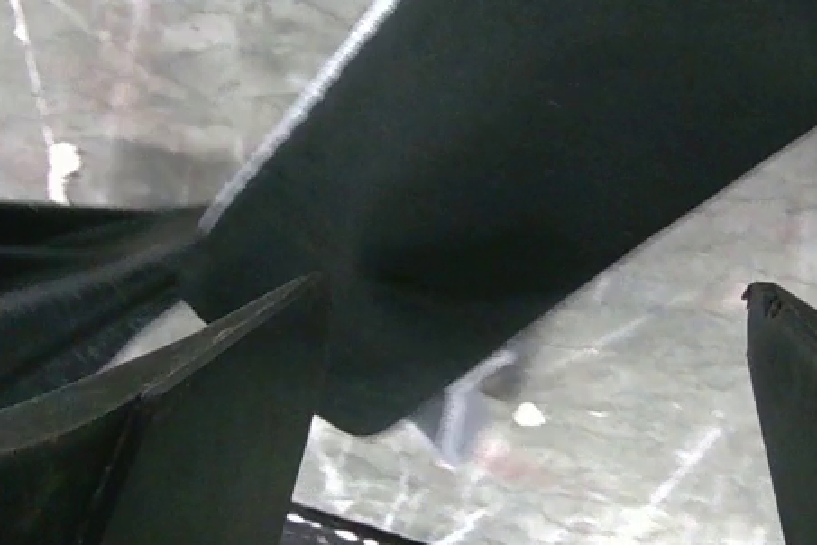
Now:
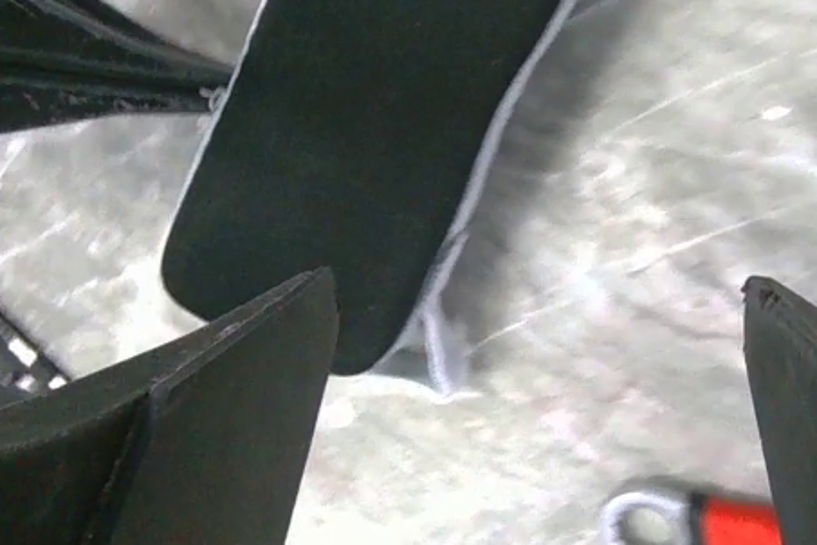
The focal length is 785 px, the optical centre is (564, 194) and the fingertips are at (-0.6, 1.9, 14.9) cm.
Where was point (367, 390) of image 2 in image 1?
[530, 377]
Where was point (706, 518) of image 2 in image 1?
out of view
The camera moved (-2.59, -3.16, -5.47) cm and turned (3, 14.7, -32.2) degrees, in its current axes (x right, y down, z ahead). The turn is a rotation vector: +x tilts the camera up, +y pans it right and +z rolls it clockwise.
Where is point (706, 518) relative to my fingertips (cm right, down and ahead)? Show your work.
In image 1: out of view, so can't triangulate
Estimated depth ≈ 24.1 cm
Right of the camera = (x − centre x) × depth ÷ focal length = (706 − 564) × 24.1 ÷ 785 = 4.4 cm
Down from the camera = (y − centre y) × depth ÷ focal length = (518 − 194) × 24.1 ÷ 785 = 9.9 cm
From the fingertips = (right, down, depth) − fingertips = (4.4, 9.9, 24.1) − (-0.6, 1.9, 14.9) = (5.0, 8.0, 9.2) cm
Between the fingers? no
